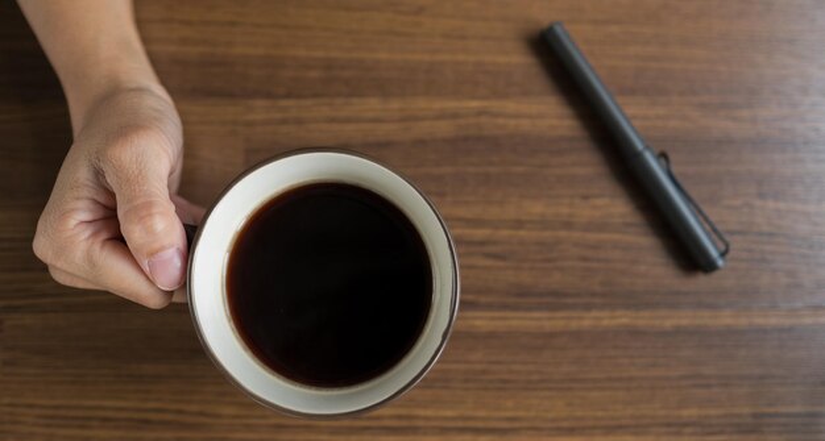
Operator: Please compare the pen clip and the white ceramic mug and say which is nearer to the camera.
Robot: the white ceramic mug
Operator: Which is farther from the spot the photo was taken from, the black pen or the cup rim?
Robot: the black pen
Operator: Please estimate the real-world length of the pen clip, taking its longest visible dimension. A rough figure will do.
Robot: 52 mm
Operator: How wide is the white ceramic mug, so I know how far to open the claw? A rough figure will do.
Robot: 97 mm
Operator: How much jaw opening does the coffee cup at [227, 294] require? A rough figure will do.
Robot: 98 mm
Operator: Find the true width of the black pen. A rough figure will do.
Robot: 11 mm
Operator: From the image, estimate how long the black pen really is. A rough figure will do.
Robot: 125 mm
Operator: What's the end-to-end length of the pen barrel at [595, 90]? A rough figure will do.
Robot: 65 mm
